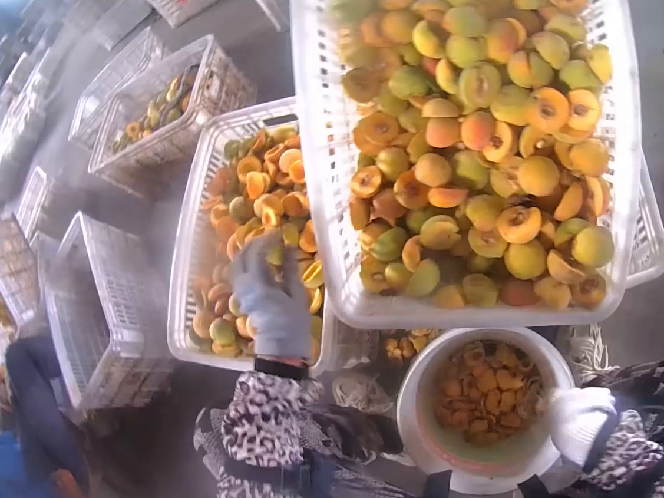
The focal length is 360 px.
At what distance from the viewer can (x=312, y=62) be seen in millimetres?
366

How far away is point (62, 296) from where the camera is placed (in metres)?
1.054

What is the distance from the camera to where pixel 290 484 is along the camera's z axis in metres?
0.325

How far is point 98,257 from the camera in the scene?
896 millimetres

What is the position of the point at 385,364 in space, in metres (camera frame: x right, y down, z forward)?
(0.110, 0.249, 0.748)

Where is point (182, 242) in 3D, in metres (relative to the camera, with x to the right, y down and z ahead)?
(-0.315, -0.014, 0.711)

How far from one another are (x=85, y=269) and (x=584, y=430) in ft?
4.635

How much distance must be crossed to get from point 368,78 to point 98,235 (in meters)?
0.958

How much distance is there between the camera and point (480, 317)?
40.0 centimetres

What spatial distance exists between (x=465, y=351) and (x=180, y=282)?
1.953 feet

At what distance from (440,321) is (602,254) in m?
0.211

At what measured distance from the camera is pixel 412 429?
20.16 inches

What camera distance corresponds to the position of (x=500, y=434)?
1.963ft

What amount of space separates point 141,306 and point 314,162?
80.6 centimetres

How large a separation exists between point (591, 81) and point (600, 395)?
36.9 cm

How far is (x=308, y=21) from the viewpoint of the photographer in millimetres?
345

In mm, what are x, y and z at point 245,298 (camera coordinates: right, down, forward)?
(-94, 51, 380)

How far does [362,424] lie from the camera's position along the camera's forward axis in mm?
579
